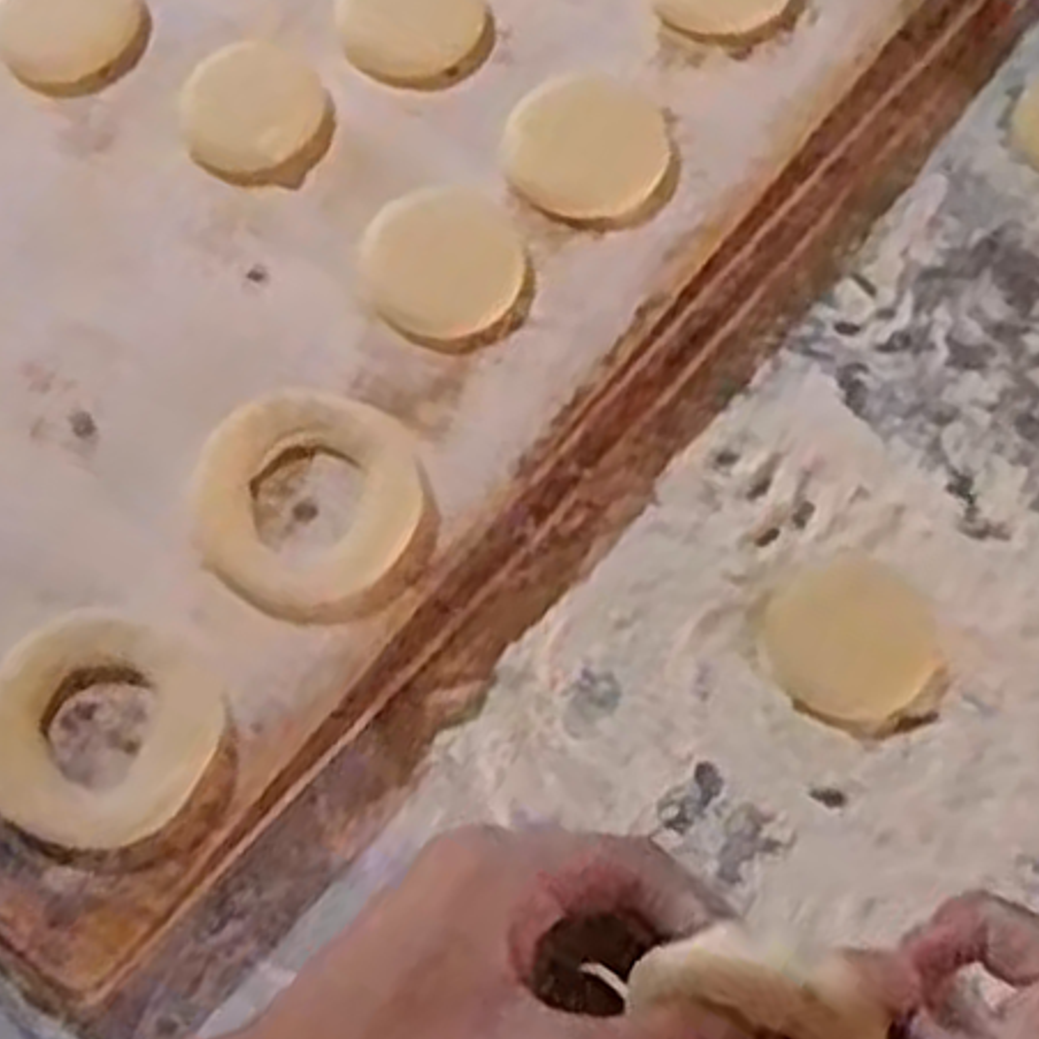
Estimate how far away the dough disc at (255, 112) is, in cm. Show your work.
Opposite edges: (179, 112), (333, 112)
True size ≈ 6.5 cm
Size in pixels = 333 - 179 = 154 px
Focal length ≈ 1600 px
Depth = focal length · true size / size in pixels = 1600 · 6.5 / 154 = 67.5 cm
